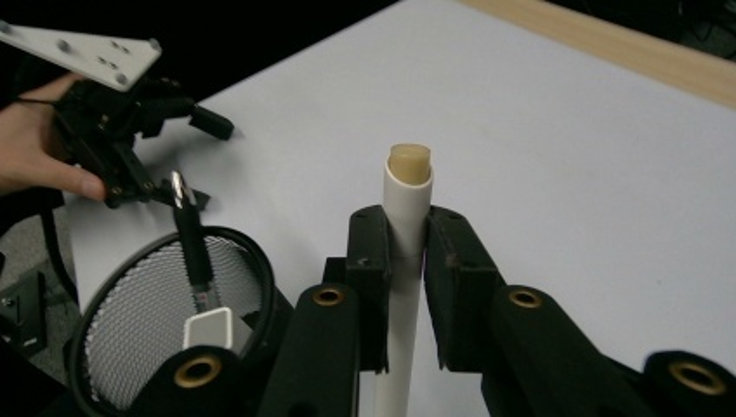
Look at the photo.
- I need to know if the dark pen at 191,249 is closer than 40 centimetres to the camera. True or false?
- True
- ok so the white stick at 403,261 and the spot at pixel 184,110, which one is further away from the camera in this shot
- The spot at pixel 184,110
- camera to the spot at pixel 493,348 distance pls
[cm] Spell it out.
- Seven centimetres
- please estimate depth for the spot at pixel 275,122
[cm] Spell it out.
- Forty centimetres
